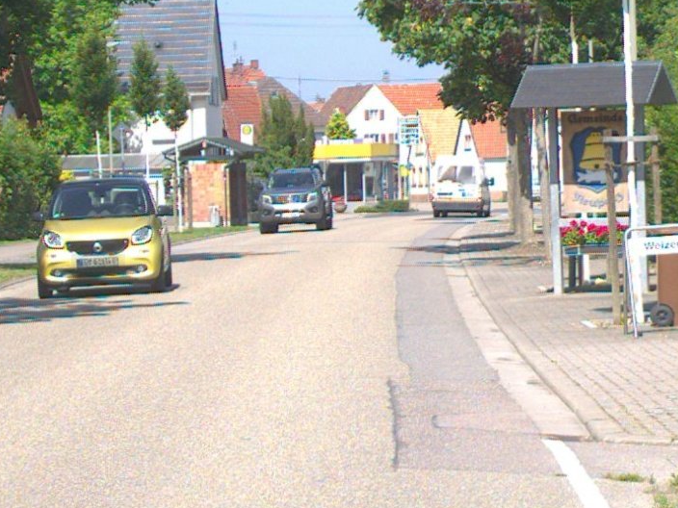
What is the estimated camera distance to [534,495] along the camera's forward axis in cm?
1567

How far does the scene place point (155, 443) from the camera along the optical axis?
61.2 feet

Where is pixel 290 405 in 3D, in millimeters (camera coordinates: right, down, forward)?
(-319, 986, 21637)

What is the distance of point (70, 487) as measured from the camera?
636 inches

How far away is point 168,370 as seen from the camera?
25.5 meters

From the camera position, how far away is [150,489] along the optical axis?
16108 millimetres

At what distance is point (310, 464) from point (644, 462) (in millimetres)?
1774

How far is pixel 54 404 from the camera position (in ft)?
72.7

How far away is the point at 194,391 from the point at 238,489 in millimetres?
7089

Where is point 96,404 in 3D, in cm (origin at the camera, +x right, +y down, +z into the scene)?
(-160, 99, 2182)

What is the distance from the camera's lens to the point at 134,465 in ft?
56.9

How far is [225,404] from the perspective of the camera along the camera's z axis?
2163cm

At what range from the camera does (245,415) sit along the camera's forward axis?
68.1 feet

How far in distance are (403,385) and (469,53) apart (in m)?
35.1

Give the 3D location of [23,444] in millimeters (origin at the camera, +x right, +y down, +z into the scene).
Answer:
(-1789, 1070, 18735)

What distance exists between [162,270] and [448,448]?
82.9 feet
